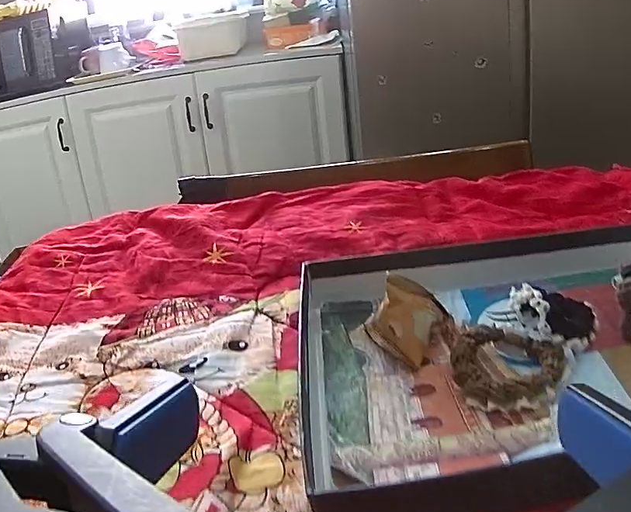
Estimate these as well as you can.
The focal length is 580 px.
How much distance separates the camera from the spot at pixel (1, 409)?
The spot at pixel (1, 409) sits about 36.2 centimeters away.
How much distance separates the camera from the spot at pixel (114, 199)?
The spot at pixel (114, 199) sits about 186.5 centimeters away.
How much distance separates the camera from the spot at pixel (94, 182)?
The spot at pixel (94, 182) sits about 183.7 centimeters away.
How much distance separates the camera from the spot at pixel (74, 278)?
The spot at pixel (74, 278) sits about 52.9 centimeters away.
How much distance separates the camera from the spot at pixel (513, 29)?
The spot at pixel (513, 29) sits about 129.8 centimeters away.
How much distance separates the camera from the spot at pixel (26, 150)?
The spot at pixel (26, 150) sits about 178.2 centimeters away.
